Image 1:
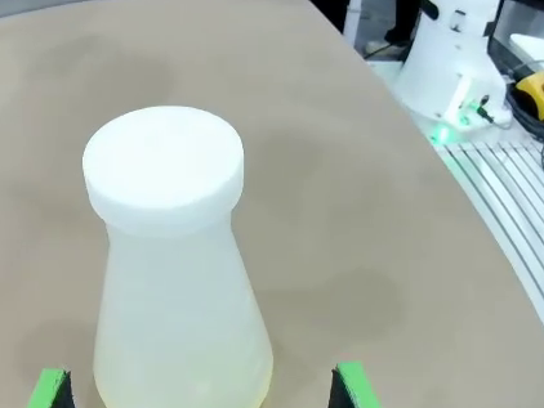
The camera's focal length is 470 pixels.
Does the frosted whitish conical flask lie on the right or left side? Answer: left
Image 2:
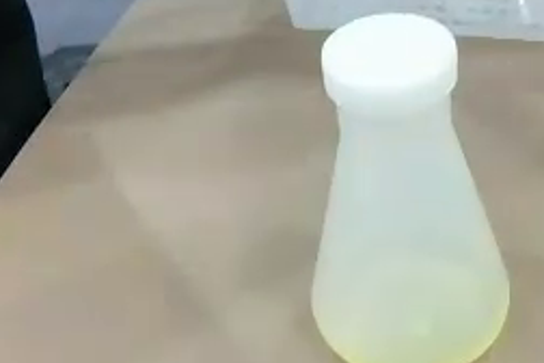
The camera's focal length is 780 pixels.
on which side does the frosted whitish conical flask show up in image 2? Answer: right
